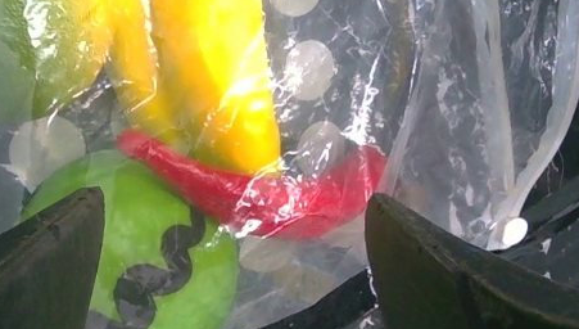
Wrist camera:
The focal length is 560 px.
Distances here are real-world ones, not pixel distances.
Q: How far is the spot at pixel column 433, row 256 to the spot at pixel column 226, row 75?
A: around 9.9 centimeters
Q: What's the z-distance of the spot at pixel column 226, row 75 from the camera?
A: around 17.6 centimeters
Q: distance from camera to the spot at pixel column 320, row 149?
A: around 28.5 centimeters
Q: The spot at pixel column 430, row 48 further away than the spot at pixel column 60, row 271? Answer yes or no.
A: yes
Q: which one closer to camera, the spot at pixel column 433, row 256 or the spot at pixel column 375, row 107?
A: the spot at pixel column 433, row 256
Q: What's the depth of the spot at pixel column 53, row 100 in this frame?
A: around 15.6 centimeters
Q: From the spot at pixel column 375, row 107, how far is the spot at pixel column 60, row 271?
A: around 21.5 centimeters
